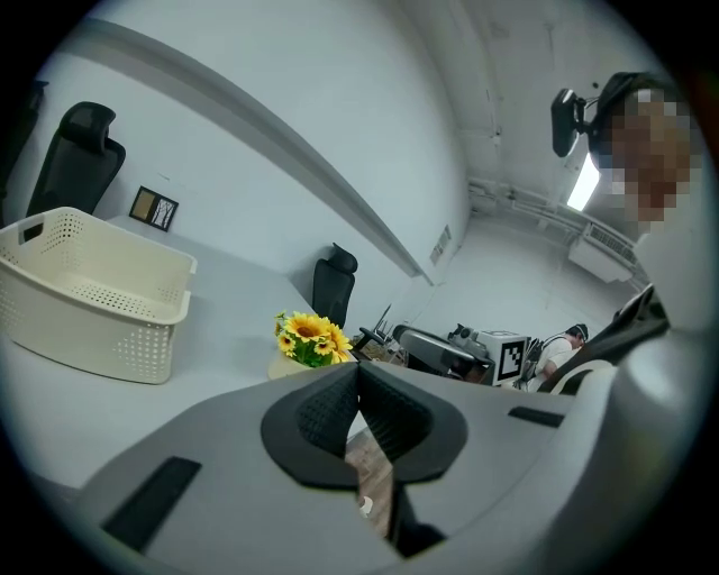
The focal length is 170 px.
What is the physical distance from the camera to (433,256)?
2.216 meters

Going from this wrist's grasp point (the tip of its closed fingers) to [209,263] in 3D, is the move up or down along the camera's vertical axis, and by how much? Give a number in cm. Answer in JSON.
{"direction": "up", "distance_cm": 13.9}

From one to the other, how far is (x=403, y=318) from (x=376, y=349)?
83.0cm

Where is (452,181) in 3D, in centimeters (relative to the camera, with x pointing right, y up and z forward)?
(114.1, 125.0, 173.0)

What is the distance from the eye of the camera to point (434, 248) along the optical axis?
6.978ft

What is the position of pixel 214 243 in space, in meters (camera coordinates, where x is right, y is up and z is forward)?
(-0.770, 0.215, 0.727)

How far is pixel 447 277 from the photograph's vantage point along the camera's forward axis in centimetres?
270.3

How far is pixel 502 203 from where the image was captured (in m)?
1.975

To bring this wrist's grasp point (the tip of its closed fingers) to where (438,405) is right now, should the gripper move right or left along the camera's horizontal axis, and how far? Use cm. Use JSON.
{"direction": "right", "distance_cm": 2.5}

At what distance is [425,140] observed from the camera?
1.165 metres

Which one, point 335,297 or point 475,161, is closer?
point 335,297

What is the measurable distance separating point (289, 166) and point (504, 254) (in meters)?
3.135

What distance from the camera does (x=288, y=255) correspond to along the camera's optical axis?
1056mm

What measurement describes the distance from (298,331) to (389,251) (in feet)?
5.048

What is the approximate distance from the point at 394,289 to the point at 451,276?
4.095 feet

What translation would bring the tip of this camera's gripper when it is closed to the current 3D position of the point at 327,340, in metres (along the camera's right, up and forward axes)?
(-0.067, -0.055, 0.196)

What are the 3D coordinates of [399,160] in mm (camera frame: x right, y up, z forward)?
(307, 935, 1096)

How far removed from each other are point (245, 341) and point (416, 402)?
453 millimetres

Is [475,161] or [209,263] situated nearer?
[209,263]

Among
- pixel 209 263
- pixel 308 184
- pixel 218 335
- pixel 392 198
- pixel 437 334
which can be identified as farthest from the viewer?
pixel 437 334

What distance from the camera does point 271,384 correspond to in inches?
2.81

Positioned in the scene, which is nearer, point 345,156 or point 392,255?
point 345,156

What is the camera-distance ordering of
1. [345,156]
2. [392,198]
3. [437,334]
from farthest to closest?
[437,334]
[392,198]
[345,156]

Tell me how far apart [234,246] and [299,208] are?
445mm

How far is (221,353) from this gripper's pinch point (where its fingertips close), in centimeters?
37.0

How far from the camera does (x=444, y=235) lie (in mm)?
2185

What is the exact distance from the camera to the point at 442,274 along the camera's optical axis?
272.8 centimetres
